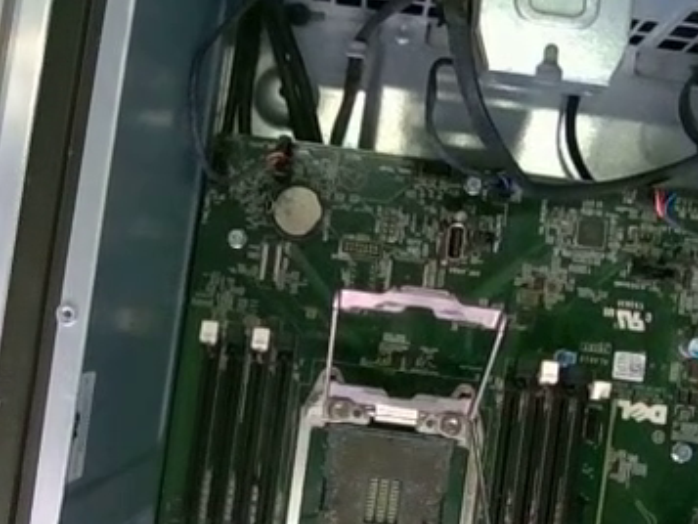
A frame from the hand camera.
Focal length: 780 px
which of the spot at (x=503, y=180) and the spot at (x=165, y=112) does the camera see from farther away
Use a full sentence.

From the camera's viewpoint, the farther of the spot at (x=503, y=180) and the spot at (x=165, y=112) is the spot at (x=503, y=180).

Which is further off, the spot at (x=53, y=481) or the spot at (x=302, y=239)? Use a full sentence.

Of the pair the spot at (x=53, y=481) and the spot at (x=302, y=239), the one farther out is the spot at (x=302, y=239).

Tell me the distance from the viewpoint to the spot at (x=163, y=278). Tell me briefly.

The spot at (x=163, y=278) is at a depth of 11.2 in.

From the spot at (x=165, y=112), how far is the spot at (x=53, y=481)? Use a full sentence.

Measured point to point, the spot at (x=165, y=112) and the spot at (x=53, y=481) are 5.1 in apart.

Camera-to-spot at (x=358, y=2) range? Use a full sentence.

The z-distance from the camera to the spot at (x=358, y=2) is 13.3 in.

Work out how far the spot at (x=311, y=347) is from the camera's viewpoint. Use a full sentence.

In this image, the depth of the spot at (x=311, y=347) is roughly 12.6 in.

What's the 3D distance the spot at (x=503, y=180) to the spot at (x=311, y=347)? Use a full sentence.

Going straight from the spot at (x=503, y=180) to the spot at (x=311, y=347) covers 4.0 in.

